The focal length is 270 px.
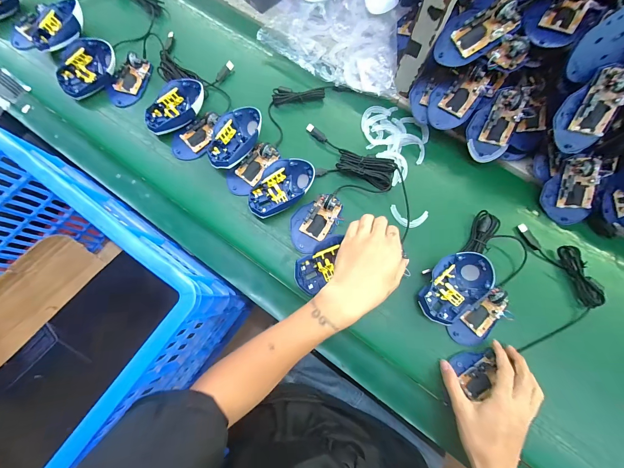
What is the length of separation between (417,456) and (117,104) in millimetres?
820

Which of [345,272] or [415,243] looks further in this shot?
[415,243]

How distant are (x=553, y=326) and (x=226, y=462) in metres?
0.52

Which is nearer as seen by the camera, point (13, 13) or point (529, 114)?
point (529, 114)

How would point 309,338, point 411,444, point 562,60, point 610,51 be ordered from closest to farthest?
point 309,338 → point 610,51 → point 562,60 → point 411,444

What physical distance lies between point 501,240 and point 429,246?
0.11m

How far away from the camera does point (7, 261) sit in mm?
548

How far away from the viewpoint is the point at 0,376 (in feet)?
1.91

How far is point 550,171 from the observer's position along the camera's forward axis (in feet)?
1.45

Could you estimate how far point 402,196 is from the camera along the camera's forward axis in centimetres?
45.6

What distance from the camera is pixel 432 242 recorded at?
48.7 centimetres

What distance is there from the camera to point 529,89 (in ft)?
1.36

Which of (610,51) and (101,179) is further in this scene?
(101,179)

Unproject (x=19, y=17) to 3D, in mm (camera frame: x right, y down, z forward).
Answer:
(-606, -448, 556)

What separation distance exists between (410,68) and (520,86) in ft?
0.56

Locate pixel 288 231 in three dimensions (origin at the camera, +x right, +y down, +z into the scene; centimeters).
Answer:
(-4.0, -0.3, 45.6)

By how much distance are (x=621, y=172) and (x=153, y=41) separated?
839 millimetres

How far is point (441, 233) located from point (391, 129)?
8.28 inches

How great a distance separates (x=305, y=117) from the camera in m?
0.51

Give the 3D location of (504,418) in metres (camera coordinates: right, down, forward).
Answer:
(0.236, 0.226, 0.328)

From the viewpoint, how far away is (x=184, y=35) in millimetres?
548

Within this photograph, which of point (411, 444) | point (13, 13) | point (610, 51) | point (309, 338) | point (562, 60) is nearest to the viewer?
point (309, 338)

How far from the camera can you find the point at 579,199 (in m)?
0.43
